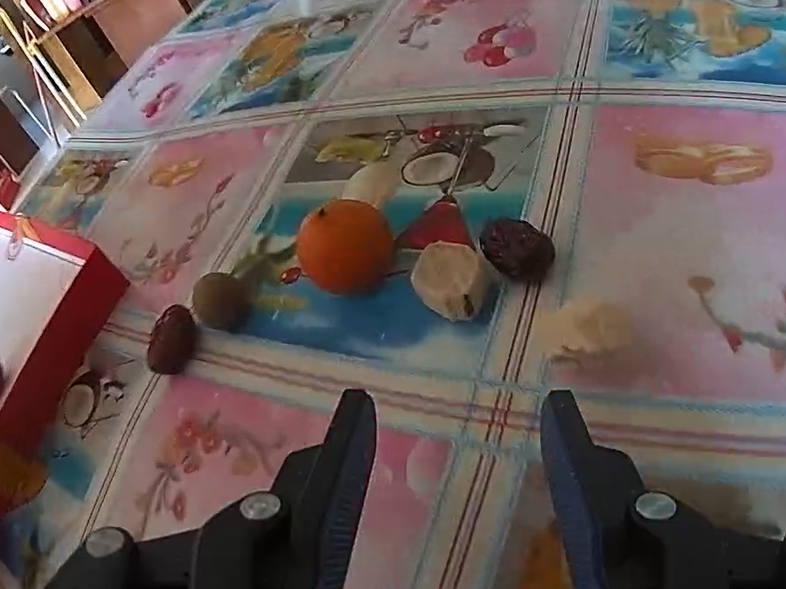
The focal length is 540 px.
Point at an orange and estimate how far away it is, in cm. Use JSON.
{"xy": [344, 239], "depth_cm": 17.5}
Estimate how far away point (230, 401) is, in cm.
17.9
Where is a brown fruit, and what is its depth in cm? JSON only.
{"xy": [174, 335], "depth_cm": 19.0}
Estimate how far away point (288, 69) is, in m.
0.332
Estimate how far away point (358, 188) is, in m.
0.230
